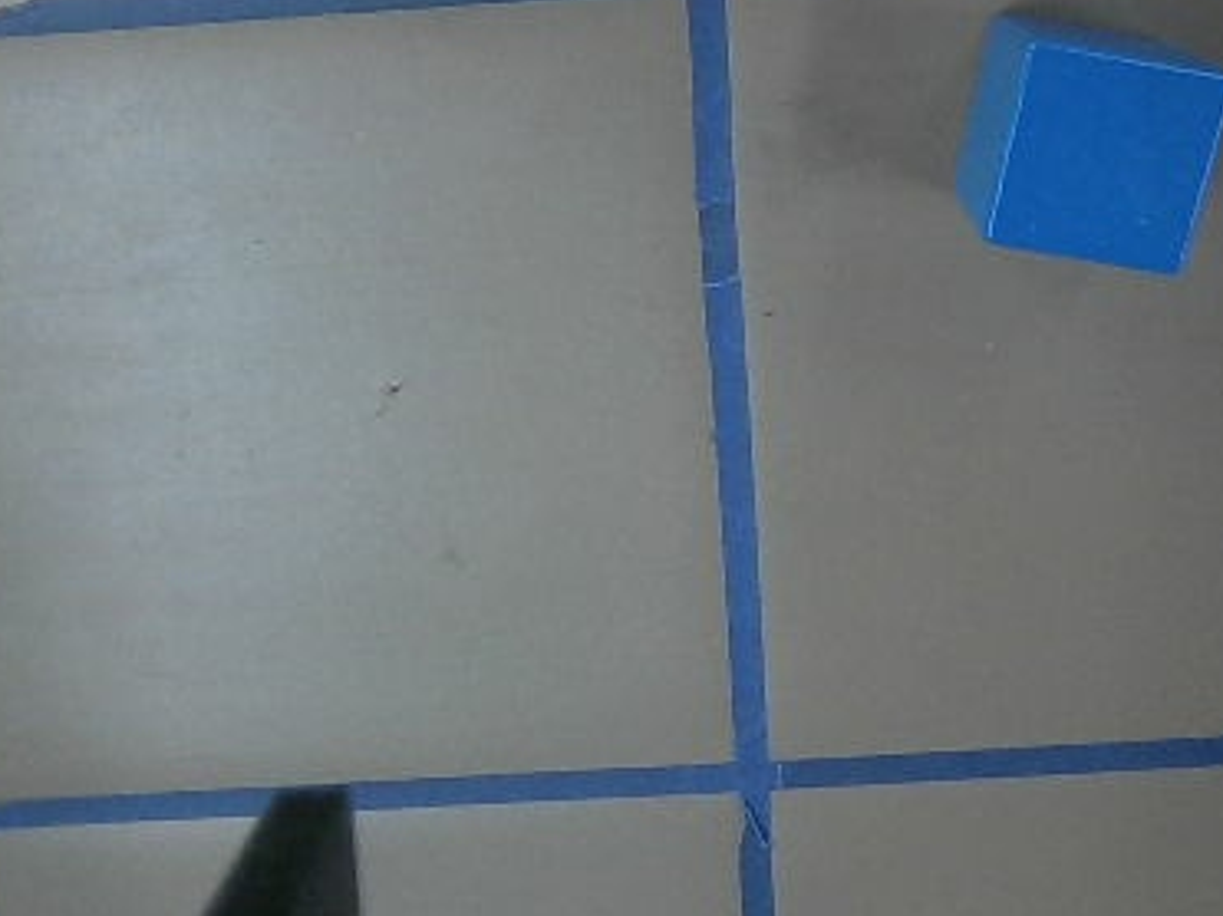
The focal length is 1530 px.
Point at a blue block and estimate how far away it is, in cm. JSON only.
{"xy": [1092, 146], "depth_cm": 35.2}
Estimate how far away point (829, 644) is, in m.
0.444
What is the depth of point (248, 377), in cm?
42.3
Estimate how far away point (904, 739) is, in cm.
45.2
